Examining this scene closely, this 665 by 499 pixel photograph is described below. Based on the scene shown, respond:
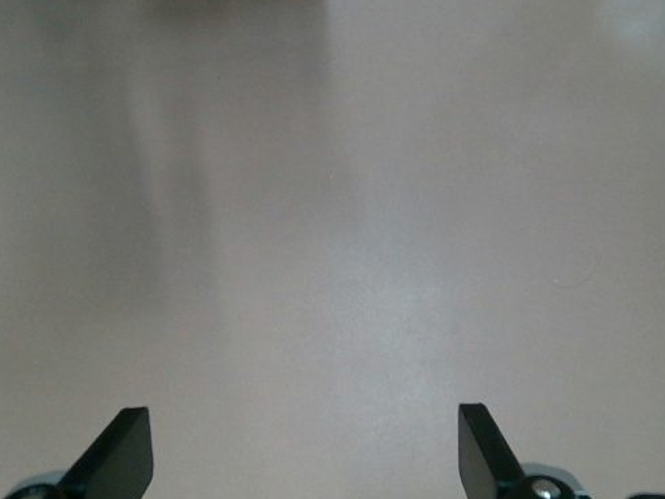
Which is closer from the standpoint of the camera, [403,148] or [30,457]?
[403,148]

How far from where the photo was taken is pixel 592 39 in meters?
0.459

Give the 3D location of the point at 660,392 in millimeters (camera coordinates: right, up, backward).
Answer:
(314, -137, -499)

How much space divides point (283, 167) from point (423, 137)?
0.429 feet

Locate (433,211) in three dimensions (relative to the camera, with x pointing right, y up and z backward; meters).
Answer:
(0.093, 0.035, -0.479)

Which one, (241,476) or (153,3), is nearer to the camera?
(153,3)

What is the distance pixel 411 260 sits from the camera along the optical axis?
485mm

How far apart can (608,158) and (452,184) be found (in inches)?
5.79

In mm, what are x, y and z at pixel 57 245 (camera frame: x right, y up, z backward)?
(-254, 4, -484)

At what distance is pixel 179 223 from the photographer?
482 millimetres

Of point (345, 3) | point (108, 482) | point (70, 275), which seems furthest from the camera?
point (70, 275)

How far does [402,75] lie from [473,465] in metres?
0.394

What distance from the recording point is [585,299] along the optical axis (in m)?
0.488

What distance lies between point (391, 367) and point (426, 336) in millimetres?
44

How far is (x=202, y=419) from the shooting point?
1.655 ft

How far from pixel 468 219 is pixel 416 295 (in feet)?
0.277

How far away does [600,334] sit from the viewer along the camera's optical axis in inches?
19.39

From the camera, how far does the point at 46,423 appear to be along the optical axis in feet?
1.660

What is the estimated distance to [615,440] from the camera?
0.505m

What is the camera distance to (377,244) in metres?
0.483

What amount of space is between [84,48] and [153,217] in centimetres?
16.3

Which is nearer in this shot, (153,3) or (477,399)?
(153,3)

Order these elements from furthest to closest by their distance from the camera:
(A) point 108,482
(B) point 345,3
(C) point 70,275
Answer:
(C) point 70,275
(B) point 345,3
(A) point 108,482
